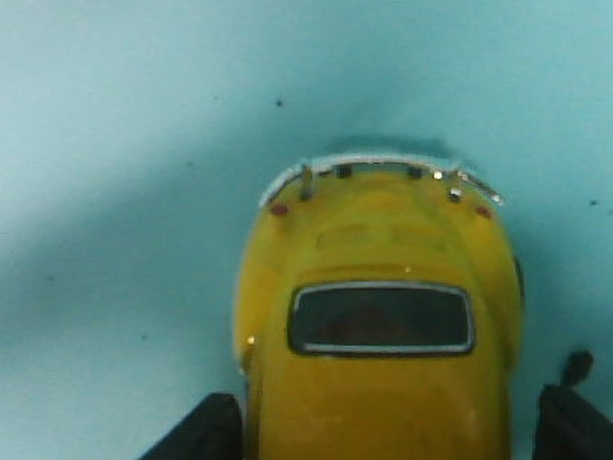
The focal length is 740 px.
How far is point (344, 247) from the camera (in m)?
0.108
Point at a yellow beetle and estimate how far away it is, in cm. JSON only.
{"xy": [377, 433], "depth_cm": 9.9}
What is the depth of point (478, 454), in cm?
10.0
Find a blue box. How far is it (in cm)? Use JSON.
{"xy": [80, 118], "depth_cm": 12.7}
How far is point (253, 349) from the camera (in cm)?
11.2
